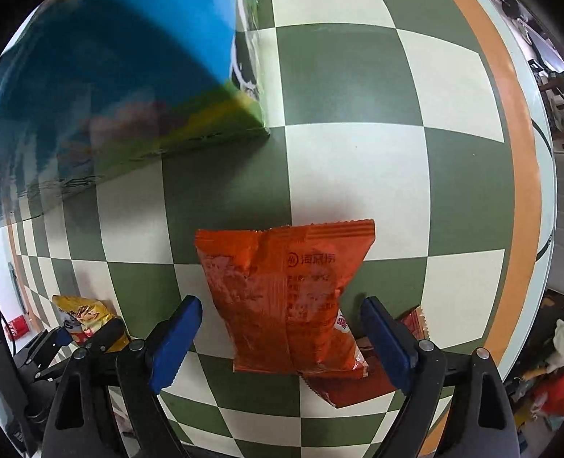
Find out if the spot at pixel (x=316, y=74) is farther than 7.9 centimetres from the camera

Yes.

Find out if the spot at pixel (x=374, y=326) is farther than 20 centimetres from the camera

No.

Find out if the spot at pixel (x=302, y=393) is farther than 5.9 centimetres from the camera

Yes.

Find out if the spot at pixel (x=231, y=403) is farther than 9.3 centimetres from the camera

Yes.

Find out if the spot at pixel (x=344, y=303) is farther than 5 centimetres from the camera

Yes.

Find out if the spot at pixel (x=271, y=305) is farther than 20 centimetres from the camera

No.

